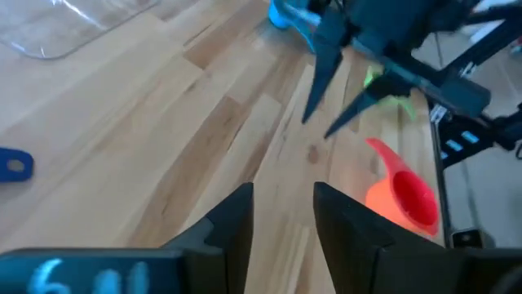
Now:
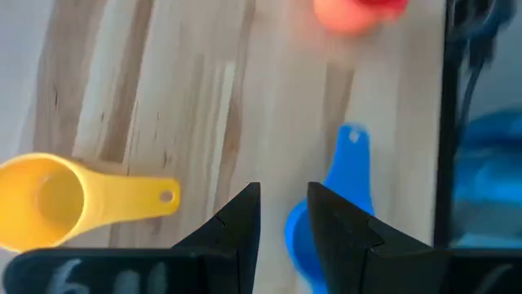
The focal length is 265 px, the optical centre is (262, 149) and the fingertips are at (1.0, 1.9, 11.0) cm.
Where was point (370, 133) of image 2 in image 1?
out of view
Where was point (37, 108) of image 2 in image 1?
[147, 208]
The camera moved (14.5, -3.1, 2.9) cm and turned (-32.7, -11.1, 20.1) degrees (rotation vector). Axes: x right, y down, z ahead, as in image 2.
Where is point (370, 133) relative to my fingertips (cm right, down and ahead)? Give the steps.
Match in image 1: out of view, so can't triangulate
Estimated depth ≈ 27.8 cm
Right of the camera = (x − centre x) × depth ÷ focal length = (370 − 262) × 27.8 ÷ 265 = 11.3 cm
Down from the camera = (y − centre y) × depth ÷ focal length = (133 − 149) × 27.8 ÷ 265 = -1.7 cm
From the fingertips = (right, down, depth) − fingertips = (11.3, -1.7, 27.8) − (1.0, 1.9, 11.0) = (10.3, -3.6, 16.8) cm
Would the fingertips close on that exact spot? no
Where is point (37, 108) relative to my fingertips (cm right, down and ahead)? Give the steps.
Match in image 1: (147, 208)
Lens distortion: small
With the camera's turn undone = (147, 208) rotated by (32.7, 11.1, -20.1) degrees = (203, 82)
Shift in x = 203 − 37 = 166 px
Pixels from centre = 203 − 262 = -59 px
Depth = (focal length × move right − pixels from centre × move ahead) ÷ shift = (265 × 14.5 − (-59) × 2.9) ÷ 166 = (3842.5 − (-171.1)) ÷ 166 = 4013.6 ÷ 166 = 24.2 cm
Right of the camera ≈ -20.8 cm
Down from the camera ≈ -3.8 cm
From the fingertips = (right, down, depth) − fingertips = (-20.8, -3.8, 24.2) − (1.0, 1.9, 11.0) = (-21.8, -5.7, 13.2) cm
Would the fingertips close on that exact spot? no
